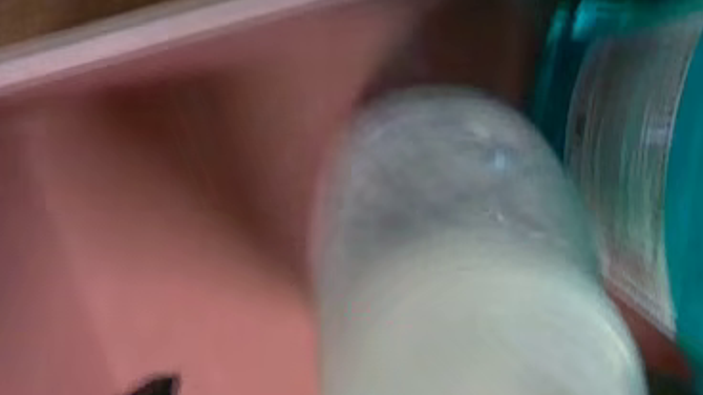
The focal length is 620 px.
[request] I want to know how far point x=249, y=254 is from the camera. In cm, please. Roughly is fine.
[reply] 21 cm
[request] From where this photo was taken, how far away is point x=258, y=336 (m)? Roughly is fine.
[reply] 0.21 m
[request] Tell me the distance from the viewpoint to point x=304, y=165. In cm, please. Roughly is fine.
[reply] 20 cm
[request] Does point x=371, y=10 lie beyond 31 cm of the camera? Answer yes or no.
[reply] No
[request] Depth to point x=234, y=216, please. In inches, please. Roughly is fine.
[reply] 8 in
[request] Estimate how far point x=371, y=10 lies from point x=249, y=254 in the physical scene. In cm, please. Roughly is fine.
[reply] 9 cm
